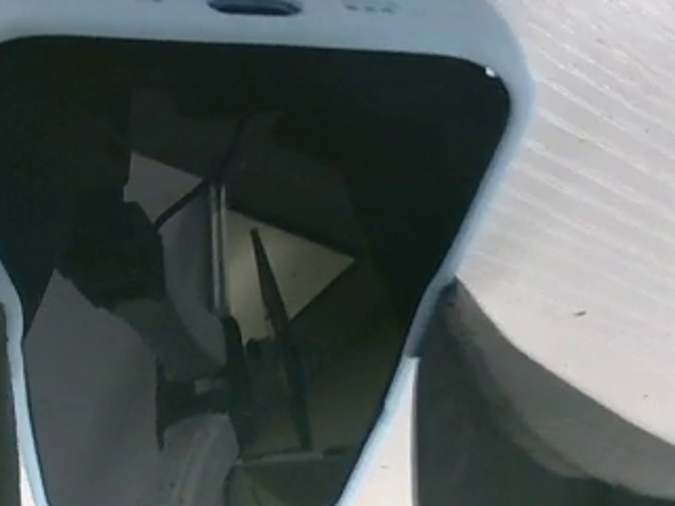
Looking at this photo, is the light blue case at (152, 3) or pixel (650, 82) farther from where the picture was taken? Answer: pixel (650, 82)
Depth reading at pixel (200, 154)? Answer: 107 mm
Report the depth value at pixel (19, 271). Answer: 121 mm
How far into the scene is pixel (541, 408), counting from the camera? Answer: 93 mm
What depth would a depth sensor at the camera report for pixel (167, 156)? Answer: 107 mm
Estimate depth: pixel (78, 99). Answer: 98 mm
